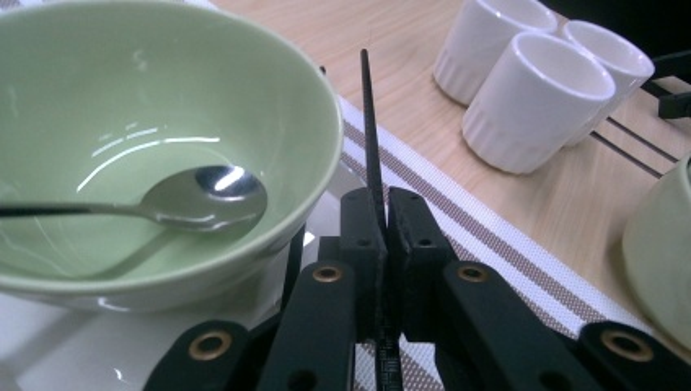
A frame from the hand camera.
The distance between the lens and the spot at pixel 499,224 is two hundred seven millimetres.
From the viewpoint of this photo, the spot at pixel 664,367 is fifty-one millimetres away.
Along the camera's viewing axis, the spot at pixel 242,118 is one hundred sixty-six millimetres out.
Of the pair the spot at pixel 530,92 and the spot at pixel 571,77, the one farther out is the spot at pixel 571,77.
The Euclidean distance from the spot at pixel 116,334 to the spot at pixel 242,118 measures one hundred two millimetres.
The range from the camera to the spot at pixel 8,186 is one hundred fourteen millimetres.
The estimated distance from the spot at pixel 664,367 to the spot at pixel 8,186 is one hundred seventy millimetres.
